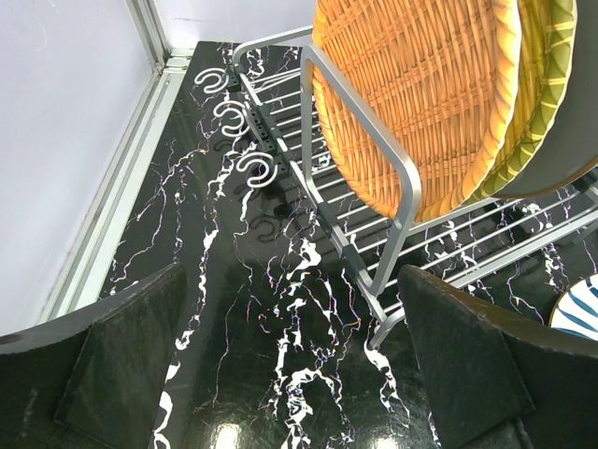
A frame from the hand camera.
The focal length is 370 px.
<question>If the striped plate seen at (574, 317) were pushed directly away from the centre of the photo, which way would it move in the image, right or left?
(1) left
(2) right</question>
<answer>(2) right</answer>
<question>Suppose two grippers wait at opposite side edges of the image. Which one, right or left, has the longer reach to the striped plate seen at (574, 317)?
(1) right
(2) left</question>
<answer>(2) left</answer>
